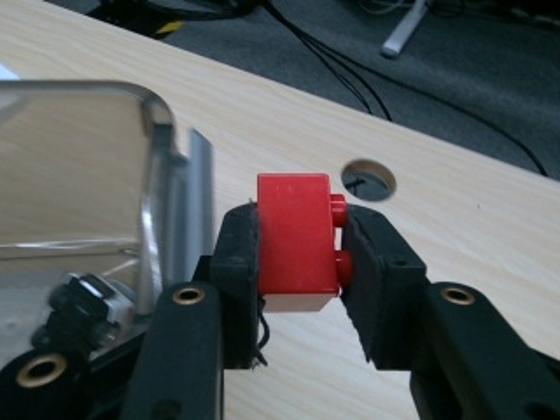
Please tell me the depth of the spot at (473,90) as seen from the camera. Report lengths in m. 1.527
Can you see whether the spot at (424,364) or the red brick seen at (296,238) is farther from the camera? red brick seen at (296,238)
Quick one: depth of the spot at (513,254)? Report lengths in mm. 311
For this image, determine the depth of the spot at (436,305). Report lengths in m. 0.068
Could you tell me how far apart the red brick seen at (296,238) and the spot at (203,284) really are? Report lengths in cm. 3.2
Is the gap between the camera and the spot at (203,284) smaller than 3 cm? no
